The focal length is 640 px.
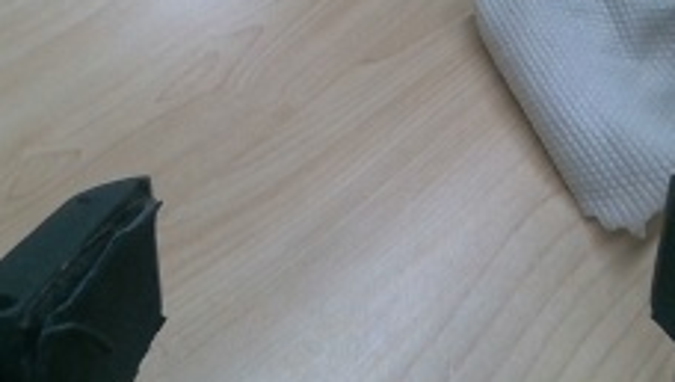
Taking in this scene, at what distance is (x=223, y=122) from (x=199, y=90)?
0.068 feet

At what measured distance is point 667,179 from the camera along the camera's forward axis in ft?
0.76

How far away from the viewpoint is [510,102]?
10.70 inches

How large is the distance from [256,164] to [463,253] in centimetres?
8.6

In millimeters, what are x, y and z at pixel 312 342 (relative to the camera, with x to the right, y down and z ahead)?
(-8, 49, 212)

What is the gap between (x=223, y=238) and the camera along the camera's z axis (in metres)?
0.23

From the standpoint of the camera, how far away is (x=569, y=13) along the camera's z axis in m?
0.27

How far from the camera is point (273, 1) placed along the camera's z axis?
30.2cm

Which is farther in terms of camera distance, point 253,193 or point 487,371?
point 253,193

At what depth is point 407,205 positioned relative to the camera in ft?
0.79

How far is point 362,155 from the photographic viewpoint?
9.98 inches

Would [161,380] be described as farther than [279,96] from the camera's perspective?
No

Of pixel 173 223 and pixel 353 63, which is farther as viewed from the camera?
pixel 353 63

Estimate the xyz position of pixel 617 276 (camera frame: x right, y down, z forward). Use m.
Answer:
(0.100, 0.031, 0.229)

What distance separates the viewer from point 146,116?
0.26 m

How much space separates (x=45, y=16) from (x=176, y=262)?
0.15 meters

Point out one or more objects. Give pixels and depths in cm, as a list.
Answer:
- towel (629, 87): 25.4 cm

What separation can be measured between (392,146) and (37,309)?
0.657 ft
